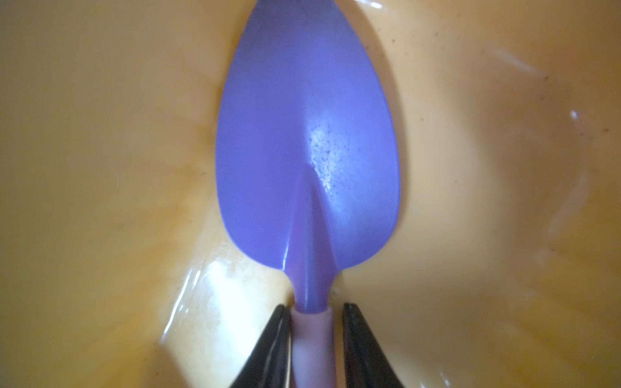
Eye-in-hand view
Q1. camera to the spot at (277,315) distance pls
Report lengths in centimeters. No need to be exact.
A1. Close to 9 centimeters.

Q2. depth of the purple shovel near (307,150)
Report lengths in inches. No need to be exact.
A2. It's roughly 3 inches from the lens.

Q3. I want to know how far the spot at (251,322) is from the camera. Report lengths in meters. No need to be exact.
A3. The spot at (251,322) sits about 0.10 meters away.

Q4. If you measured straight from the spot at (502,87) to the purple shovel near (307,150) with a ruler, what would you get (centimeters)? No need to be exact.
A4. approx 8 centimeters

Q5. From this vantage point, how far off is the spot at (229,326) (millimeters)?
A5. It's 98 millimeters away.

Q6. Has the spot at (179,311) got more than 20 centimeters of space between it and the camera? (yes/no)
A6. no

